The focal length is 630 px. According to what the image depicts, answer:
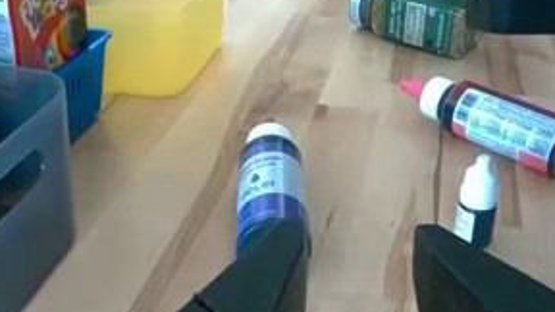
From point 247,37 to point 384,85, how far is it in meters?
0.13

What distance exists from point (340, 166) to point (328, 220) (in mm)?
44

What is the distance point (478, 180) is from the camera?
0.910 ft

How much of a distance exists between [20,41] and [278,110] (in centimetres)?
15.4

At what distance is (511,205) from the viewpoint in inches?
12.56

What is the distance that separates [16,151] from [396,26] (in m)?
0.34

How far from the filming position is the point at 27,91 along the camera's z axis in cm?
31.6

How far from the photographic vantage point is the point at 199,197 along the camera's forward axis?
331mm

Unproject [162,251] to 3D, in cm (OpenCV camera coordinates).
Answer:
(-5.4, 4.5, 30.2)

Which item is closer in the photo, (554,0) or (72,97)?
(554,0)

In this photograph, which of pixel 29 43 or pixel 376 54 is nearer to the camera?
pixel 29 43

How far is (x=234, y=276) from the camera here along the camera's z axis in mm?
84

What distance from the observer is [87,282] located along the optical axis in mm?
289

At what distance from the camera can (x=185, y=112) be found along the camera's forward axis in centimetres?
39.7

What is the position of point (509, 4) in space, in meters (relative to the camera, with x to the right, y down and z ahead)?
(0.097, -0.063, 0.255)

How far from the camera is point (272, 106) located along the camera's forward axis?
1.305 ft

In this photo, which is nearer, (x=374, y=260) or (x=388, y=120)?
(x=374, y=260)

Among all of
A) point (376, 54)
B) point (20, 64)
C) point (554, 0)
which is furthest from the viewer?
point (376, 54)

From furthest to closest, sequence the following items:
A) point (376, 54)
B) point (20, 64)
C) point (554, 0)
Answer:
1. point (376, 54)
2. point (20, 64)
3. point (554, 0)

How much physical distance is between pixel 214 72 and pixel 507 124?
206 millimetres

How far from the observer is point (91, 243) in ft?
1.01

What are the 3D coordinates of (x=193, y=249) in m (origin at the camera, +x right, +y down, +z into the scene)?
(-0.040, 0.044, 0.302)

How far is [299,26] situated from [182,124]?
160 mm
